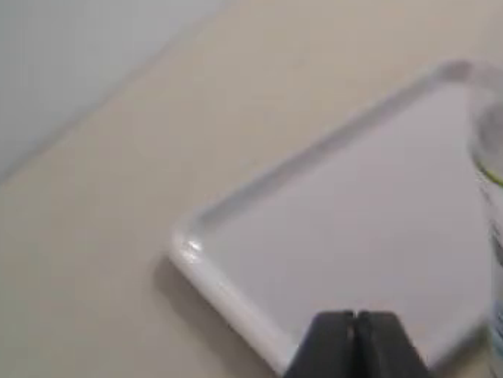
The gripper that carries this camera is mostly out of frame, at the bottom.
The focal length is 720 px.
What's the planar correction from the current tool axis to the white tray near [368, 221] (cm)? right 0.6 cm / down 10.1 cm
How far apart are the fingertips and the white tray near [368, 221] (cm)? 29.9 cm
